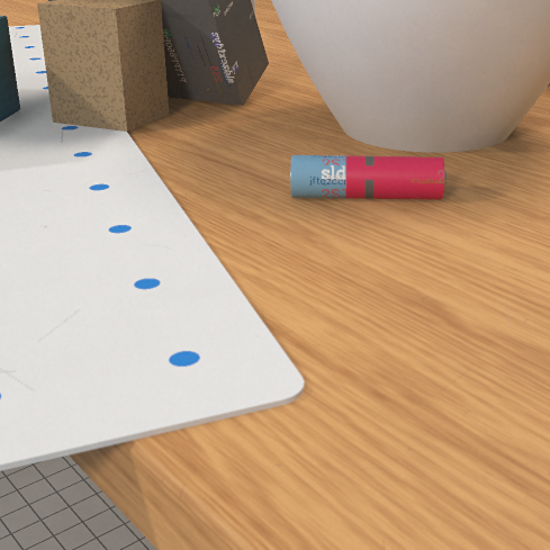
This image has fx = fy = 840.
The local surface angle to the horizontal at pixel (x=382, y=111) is 59 deg.
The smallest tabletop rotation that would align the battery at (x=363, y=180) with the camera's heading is 84 deg.
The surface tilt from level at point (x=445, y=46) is 67 deg.
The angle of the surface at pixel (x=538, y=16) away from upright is 19 deg.
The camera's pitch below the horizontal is 25 deg.
